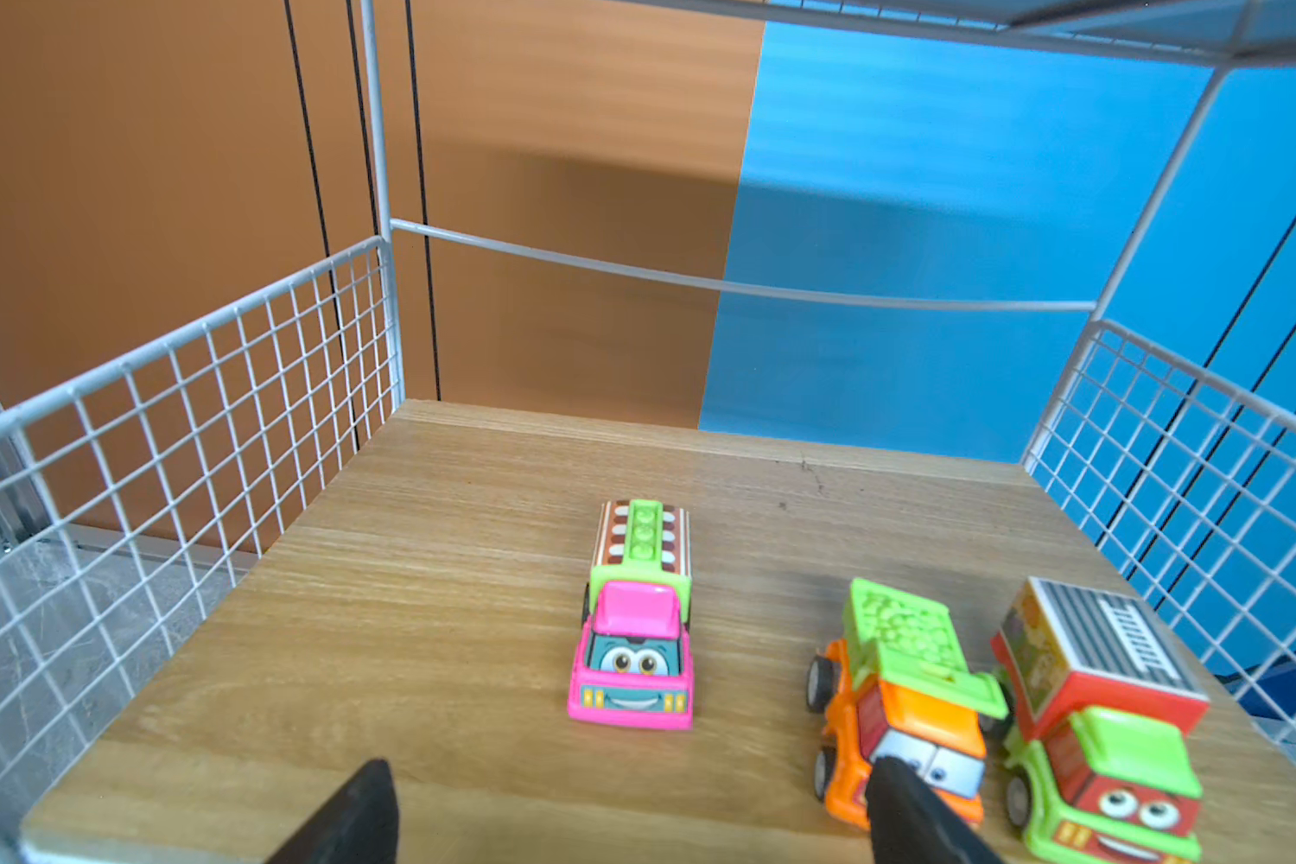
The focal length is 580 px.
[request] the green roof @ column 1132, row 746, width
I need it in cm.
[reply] 1.3 cm
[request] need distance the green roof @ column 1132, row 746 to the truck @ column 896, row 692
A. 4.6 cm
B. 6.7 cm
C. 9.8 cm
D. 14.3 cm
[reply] A
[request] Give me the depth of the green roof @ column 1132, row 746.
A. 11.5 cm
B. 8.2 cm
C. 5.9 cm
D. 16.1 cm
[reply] A
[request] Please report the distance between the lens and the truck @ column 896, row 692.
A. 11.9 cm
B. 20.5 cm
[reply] A
